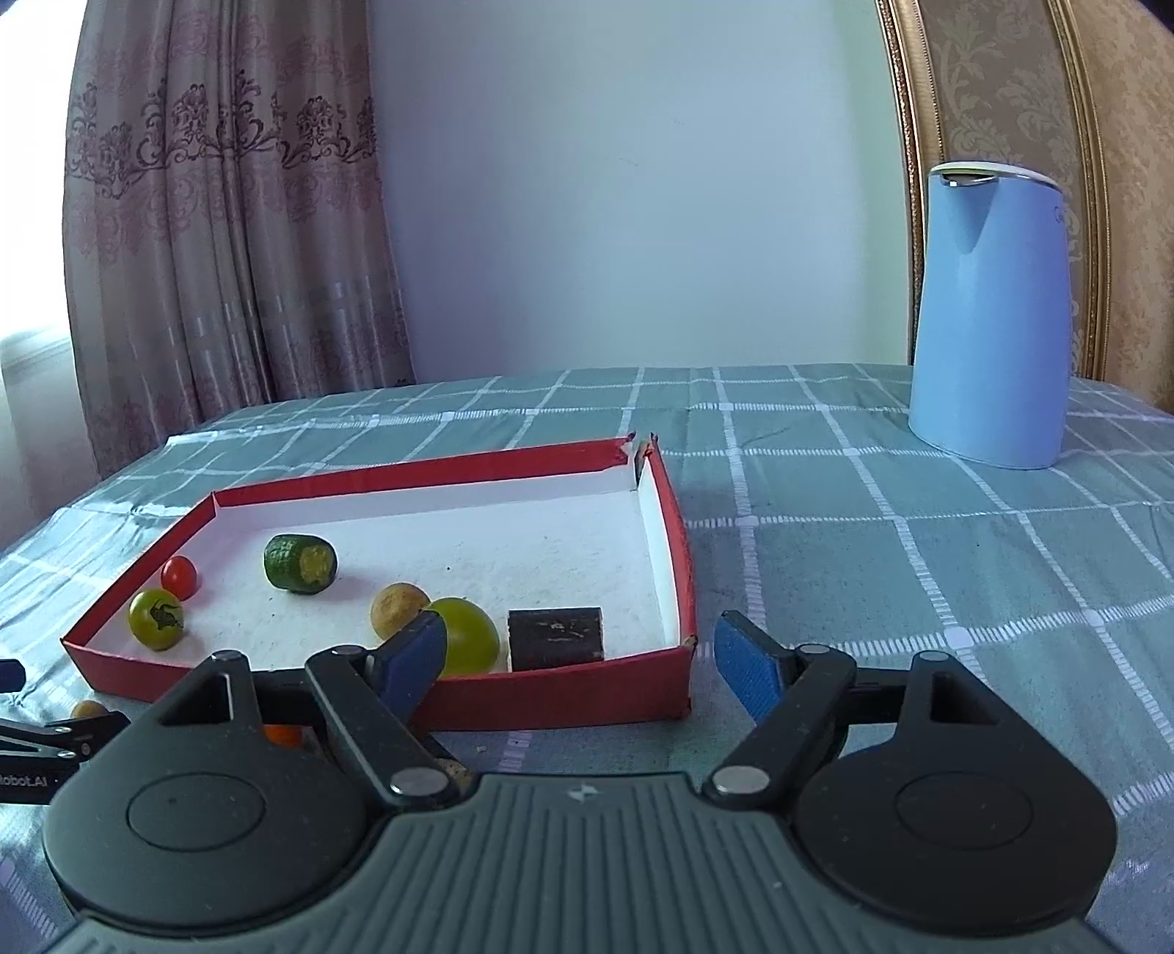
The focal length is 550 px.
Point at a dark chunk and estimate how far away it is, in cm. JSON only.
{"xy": [555, 637], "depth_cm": 18.5}
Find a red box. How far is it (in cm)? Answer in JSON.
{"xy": [557, 701], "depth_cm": 17.6}
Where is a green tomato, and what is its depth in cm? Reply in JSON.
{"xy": [155, 621], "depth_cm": 22.2}
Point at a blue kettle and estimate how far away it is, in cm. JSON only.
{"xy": [990, 316], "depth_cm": 30.9}
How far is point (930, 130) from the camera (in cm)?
62.7
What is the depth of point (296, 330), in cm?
107.6
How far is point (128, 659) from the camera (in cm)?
17.8
